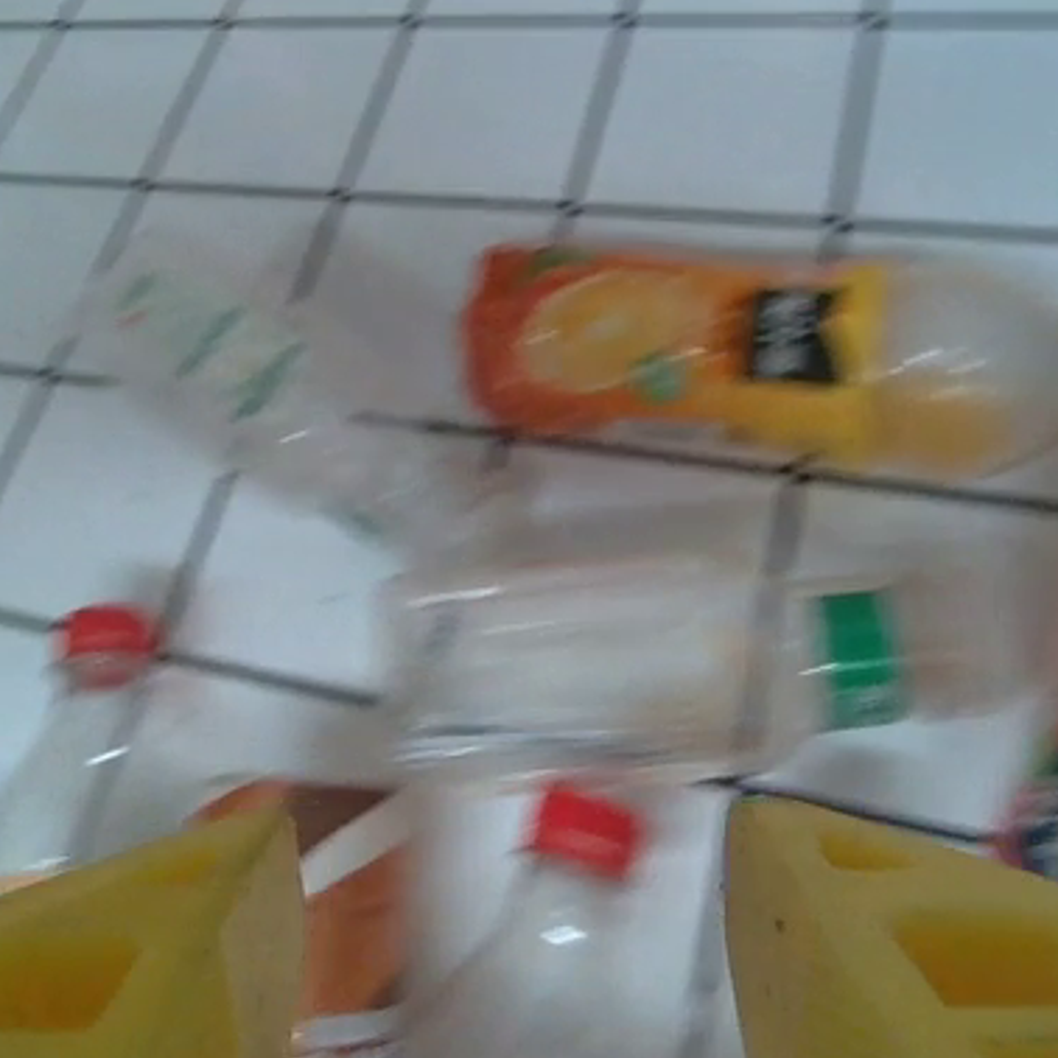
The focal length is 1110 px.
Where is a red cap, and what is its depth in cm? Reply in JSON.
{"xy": [586, 829], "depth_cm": 27.8}
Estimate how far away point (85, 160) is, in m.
0.51
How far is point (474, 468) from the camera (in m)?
0.38
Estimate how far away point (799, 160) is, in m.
0.41
